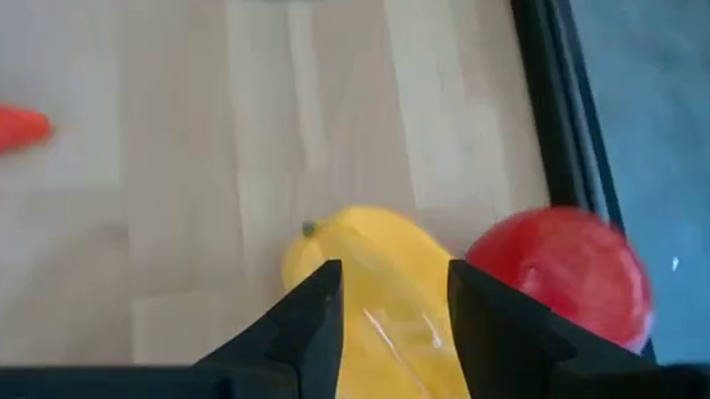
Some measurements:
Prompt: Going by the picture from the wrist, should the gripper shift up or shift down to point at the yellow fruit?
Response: down

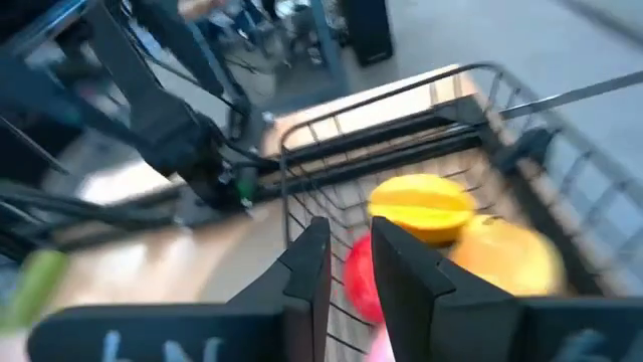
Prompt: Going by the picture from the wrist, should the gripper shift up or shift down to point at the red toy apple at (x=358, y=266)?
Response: down

